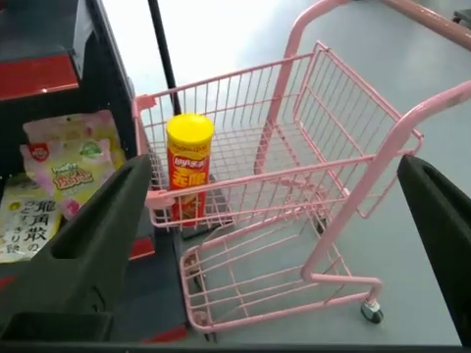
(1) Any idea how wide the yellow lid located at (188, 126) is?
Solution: 6.9 centimetres
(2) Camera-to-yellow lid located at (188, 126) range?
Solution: 46.9 centimetres
